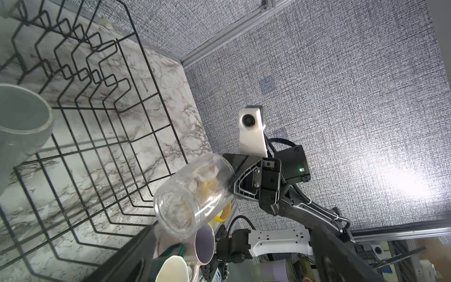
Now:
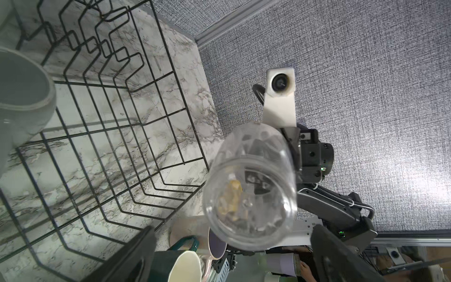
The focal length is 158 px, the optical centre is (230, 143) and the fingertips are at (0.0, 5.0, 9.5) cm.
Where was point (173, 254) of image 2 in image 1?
[161, 260]
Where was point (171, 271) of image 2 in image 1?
[157, 275]
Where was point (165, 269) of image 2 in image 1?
[153, 274]
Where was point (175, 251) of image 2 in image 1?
[163, 257]
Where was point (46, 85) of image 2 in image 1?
[46, 112]
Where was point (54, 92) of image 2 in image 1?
[53, 117]
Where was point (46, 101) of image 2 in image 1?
[46, 125]
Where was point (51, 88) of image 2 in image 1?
[50, 114]
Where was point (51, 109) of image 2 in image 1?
[49, 132]
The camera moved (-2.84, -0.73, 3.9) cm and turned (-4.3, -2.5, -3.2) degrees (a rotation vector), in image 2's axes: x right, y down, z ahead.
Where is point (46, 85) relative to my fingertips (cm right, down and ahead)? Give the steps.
Same point in image 1: (46, 112)
Lens distortion: small
With the camera's turn undone = (46, 112) rotated by (4.3, 2.5, 3.2) degrees = (60, 91)
Disparity in x = 60 - 46 = 14 px
Pixels from centre = 60 - 230 = -170 px
Depth = (focal length · move right - pixels from centre · move ahead) / disparity = (158 · (-2.84) - (-170) · 3.9) / 14 = (-448.72 - (-663)) / 14 = 214.28 / 14 = 15.3 cm
Right of the camera ≈ -17.9 cm
Down from the camera ≈ -5.3 cm
From the fingertips = (right, down, depth) - fingertips = (-17.9, -5.3, 15.3) - (0.0, 5.0, 9.5) = (-17.9, -10.3, 5.8) cm
If I closed now, would that point be between the fingertips? no
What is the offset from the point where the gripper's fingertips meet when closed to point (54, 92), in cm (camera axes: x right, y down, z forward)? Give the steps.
Same point in image 1: (53, 117)
Lens distortion: small
With the camera's turn undone = (53, 117) rotated by (4.3, 2.5, 3.2) degrees = (67, 97)
Disparity in x = 67 - 54 = 13 px
Pixels from centre = 67 - 230 = -163 px
Depth = (focal length · move right - pixels from centre · move ahead) / disparity = (158 · (-2.84) - (-163) · 3.9) / 13 = (-448.72 - (-635.7)) / 13 = 186.98 / 13 = 14.4 cm
Right of the camera ≈ -16.1 cm
Down from the camera ≈ -4.4 cm
From the fingertips = (right, down, depth) - fingertips = (-16.1, -4.4, 14.4) - (0.0, 5.0, 9.5) = (-16.1, -9.4, 4.9) cm
If I closed now, would that point be between the fingertips? no
